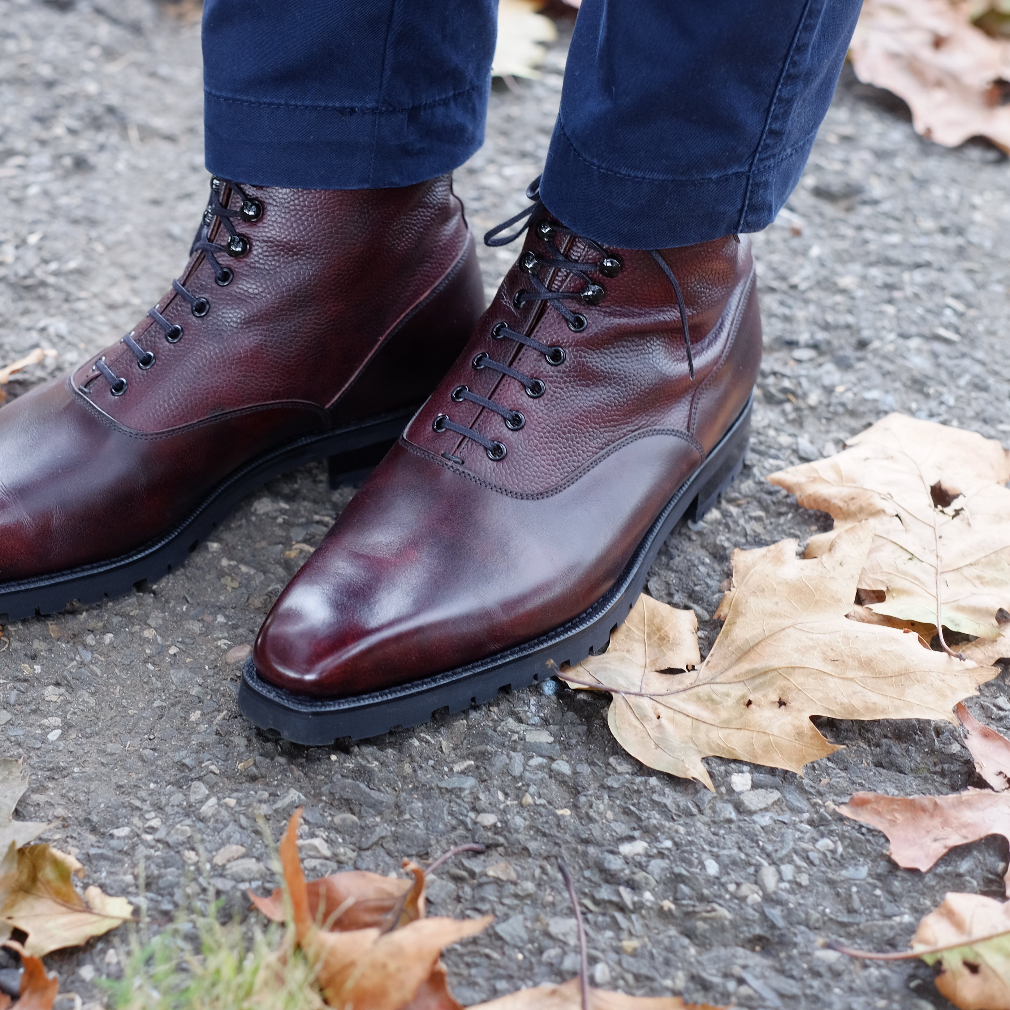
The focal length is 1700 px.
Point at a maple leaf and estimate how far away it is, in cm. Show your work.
Location: (769, 666)
Edge pixels: (569, 682), (996, 670)
Apparent size = √((996 − 569)² + (682 − 670)²) = 427 px
Actual size ≈ 17.5 cm
Depth = focal length × actual size / apparent size = 1700 × 17.5 / 427 = 69.7 cm
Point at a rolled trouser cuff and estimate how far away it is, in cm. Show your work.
Location: (342, 141)
Edge pixels: (205, 144), (481, 135)
Apparent size = √((481 − 205)² + (144 − 135)²) = 276 px
Actual size ≈ 11.6 cm
Depth = focal length × actual size / apparent size = 1700 × 11.6 / 276 = 71.4 cm
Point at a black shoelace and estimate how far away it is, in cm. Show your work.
Location: (551, 302)
Edge pixels: (451, 459), (593, 241)
Apparent size = √((593 − 451)² + (459 − 241)²) = 260 px
Actual size ≈ 10.9 cm
Depth = focal length × actual size / apparent size = 1700 × 10.9 / 260 = 71.3 cm
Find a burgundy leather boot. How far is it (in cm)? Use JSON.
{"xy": [181, 412], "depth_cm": 74.4}
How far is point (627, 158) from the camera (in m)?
0.651
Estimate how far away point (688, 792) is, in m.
0.685
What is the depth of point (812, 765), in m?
0.695
